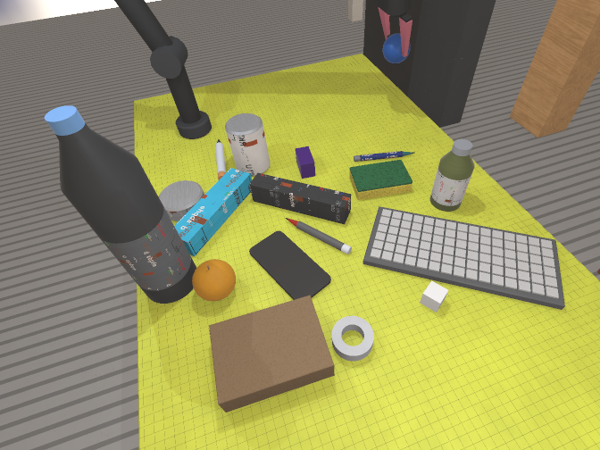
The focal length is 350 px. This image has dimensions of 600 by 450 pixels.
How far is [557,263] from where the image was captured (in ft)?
1.77

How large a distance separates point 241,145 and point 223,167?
8.8cm

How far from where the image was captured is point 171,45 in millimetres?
740

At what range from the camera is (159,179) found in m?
0.78

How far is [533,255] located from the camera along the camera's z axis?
1.805ft

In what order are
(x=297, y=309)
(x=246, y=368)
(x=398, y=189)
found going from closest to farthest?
(x=246, y=368)
(x=297, y=309)
(x=398, y=189)

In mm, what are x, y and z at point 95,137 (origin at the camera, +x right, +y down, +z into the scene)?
(-220, -95, 395)

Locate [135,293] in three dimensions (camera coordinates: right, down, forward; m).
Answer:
(-0.692, 0.289, 1.526)

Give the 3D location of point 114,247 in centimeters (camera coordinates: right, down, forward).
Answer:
(-23.8, 3.0, 46.8)

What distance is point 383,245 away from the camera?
1.948 ft

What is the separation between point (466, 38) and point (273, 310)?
6.072 ft

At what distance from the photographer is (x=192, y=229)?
620 millimetres

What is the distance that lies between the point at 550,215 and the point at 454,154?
4.526 feet

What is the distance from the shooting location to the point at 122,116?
2495mm

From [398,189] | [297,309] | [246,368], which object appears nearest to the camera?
[246,368]

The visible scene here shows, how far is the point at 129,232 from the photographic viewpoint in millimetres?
449

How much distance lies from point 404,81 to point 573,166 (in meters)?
1.00

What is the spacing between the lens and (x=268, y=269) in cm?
59.1

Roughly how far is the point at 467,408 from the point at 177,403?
37.5cm

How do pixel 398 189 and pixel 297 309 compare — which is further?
pixel 398 189

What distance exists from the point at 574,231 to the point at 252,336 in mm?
1676

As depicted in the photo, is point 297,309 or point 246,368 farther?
point 297,309
